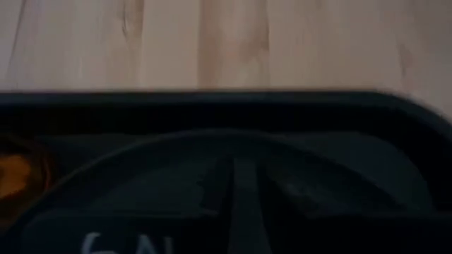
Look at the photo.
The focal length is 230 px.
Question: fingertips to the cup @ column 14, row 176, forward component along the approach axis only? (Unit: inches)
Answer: 0.7 in

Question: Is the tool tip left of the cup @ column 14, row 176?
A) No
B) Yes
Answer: A

